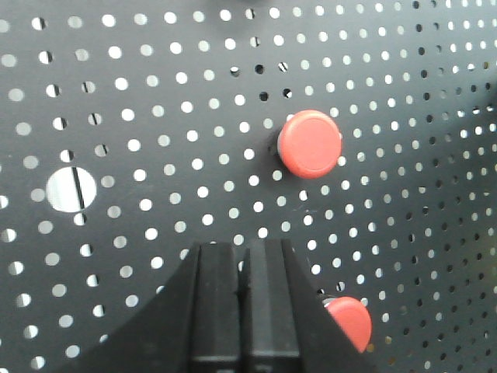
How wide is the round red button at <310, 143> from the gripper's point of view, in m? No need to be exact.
0.04 m.
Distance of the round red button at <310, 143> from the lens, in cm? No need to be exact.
22 cm.
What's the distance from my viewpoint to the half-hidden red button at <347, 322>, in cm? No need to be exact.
23 cm.
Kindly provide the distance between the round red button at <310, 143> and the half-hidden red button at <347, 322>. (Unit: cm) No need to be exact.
11 cm.
